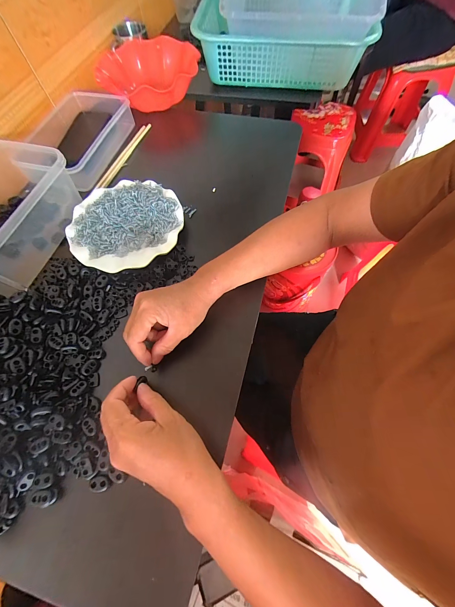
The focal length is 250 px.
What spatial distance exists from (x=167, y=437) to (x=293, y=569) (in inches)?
5.87

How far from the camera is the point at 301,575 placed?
0.691 feet

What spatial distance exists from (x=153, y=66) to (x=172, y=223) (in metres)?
0.535

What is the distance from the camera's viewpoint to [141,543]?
0.260 meters

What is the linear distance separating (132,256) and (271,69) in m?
0.516

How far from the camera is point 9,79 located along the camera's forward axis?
44.2 cm

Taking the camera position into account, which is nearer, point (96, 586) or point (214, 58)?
point (96, 586)

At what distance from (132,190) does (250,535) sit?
0.487m

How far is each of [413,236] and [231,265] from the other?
19.4 cm

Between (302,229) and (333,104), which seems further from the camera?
(333,104)

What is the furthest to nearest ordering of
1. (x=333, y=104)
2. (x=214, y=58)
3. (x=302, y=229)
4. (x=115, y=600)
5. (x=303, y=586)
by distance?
1. (x=333, y=104)
2. (x=214, y=58)
3. (x=302, y=229)
4. (x=115, y=600)
5. (x=303, y=586)

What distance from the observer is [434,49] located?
43.28 inches

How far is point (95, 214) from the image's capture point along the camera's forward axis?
0.420m

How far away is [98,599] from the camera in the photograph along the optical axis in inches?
9.08

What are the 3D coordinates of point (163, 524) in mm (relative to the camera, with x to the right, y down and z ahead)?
(-69, 241, 275)

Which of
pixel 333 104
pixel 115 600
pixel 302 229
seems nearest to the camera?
pixel 115 600

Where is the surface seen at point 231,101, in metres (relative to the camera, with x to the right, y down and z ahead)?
(0.010, -0.482, 0.603)

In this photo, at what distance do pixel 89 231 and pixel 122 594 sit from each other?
440 millimetres

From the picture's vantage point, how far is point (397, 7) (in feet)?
3.163

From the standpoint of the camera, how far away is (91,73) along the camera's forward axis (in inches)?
22.60

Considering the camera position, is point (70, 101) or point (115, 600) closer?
point (115, 600)

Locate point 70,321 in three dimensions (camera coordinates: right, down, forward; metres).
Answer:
(-0.216, 0.024, 0.346)

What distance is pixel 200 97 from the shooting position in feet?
1.998
